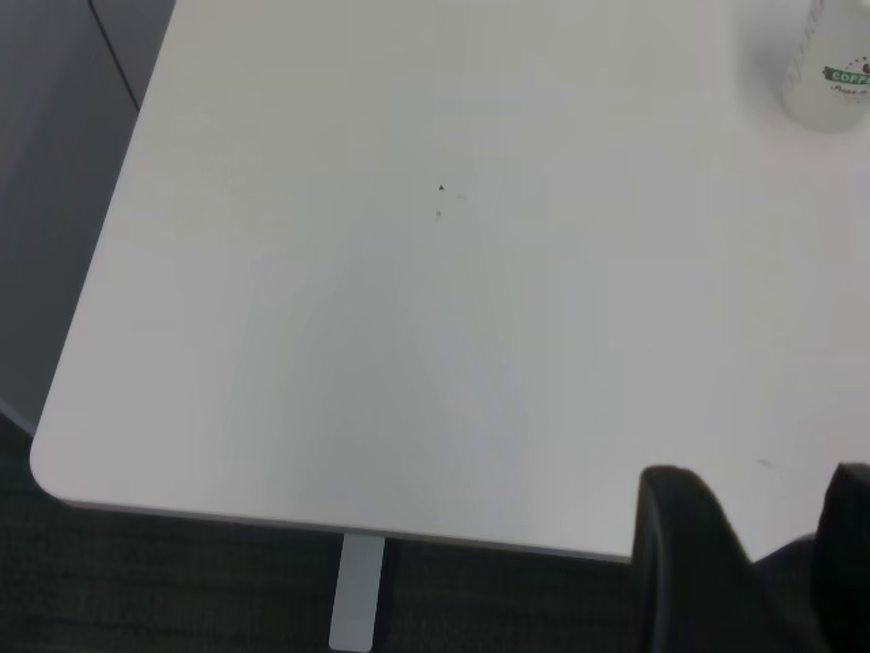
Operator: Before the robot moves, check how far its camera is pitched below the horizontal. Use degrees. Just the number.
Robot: 64
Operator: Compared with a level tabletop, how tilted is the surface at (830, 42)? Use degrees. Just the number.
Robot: 86
